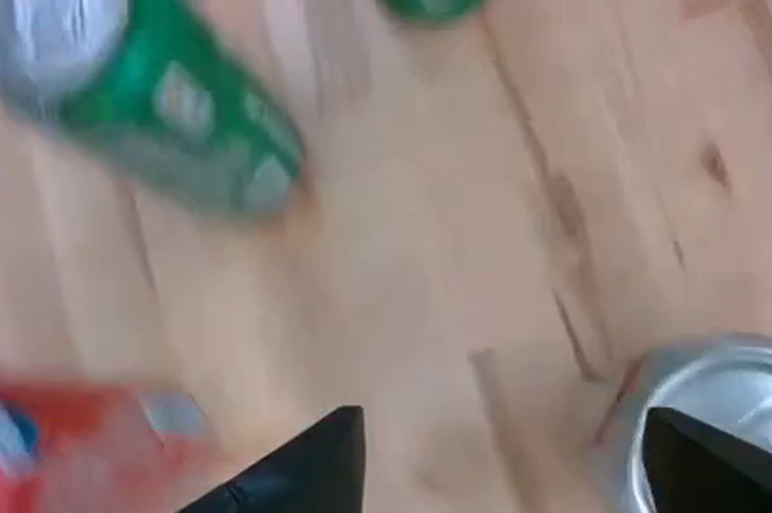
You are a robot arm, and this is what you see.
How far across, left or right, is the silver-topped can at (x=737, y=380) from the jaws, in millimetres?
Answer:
52 mm to the right or so.
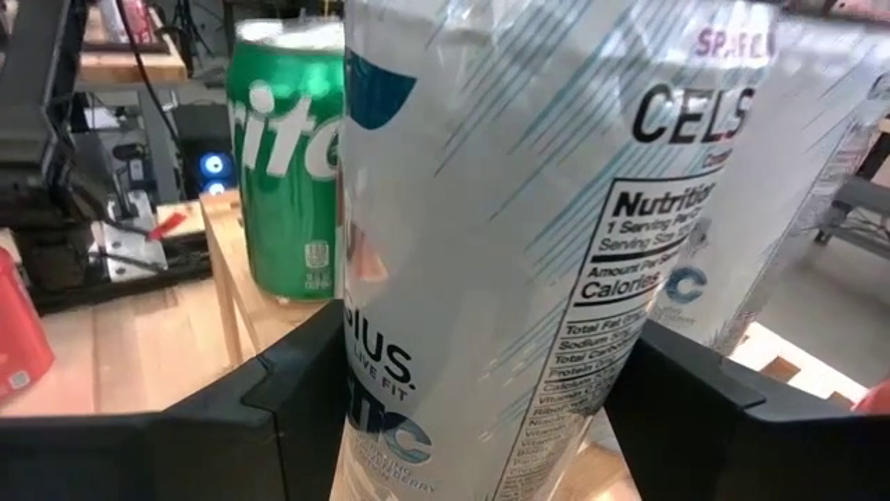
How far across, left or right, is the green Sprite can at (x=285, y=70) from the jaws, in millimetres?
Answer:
69 mm to the left or so.
